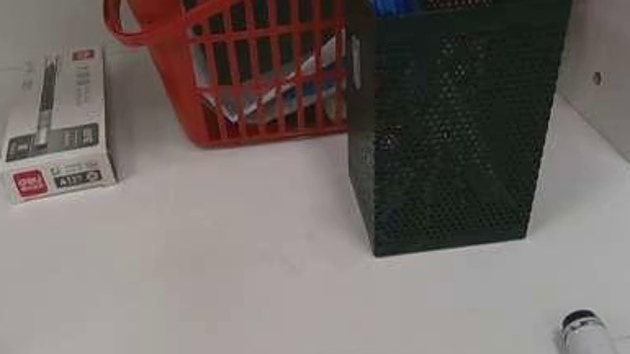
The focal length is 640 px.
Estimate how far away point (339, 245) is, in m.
0.302
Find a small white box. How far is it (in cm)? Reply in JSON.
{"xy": [54, 149], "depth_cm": 34.6}
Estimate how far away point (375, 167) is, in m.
0.263
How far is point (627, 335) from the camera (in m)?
0.249
